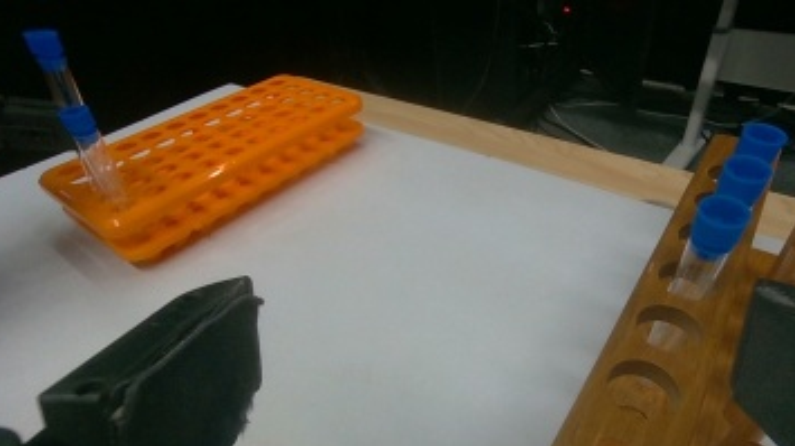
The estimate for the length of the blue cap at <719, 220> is 2.1 cm.
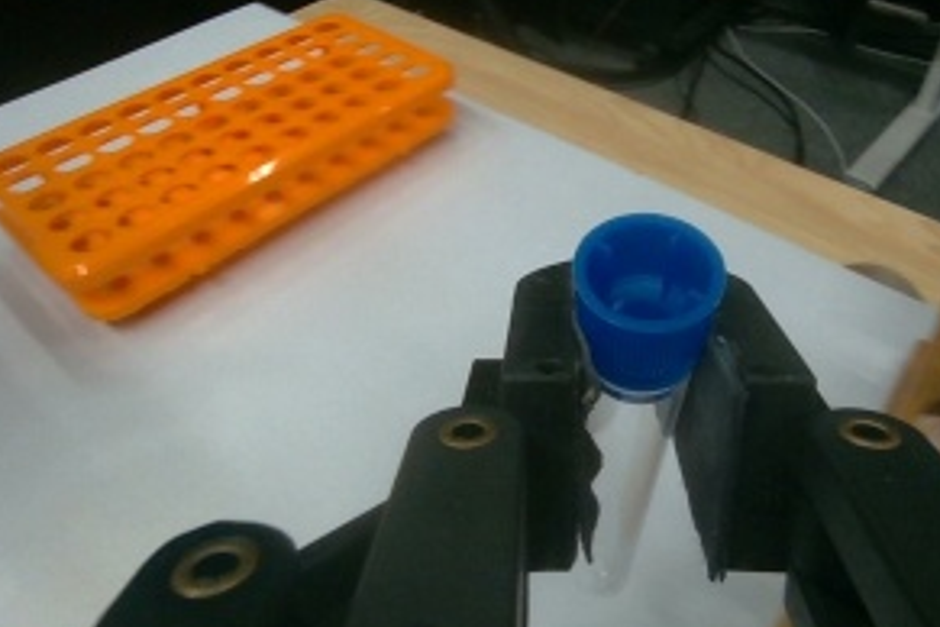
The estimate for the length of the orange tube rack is 23.7 cm.
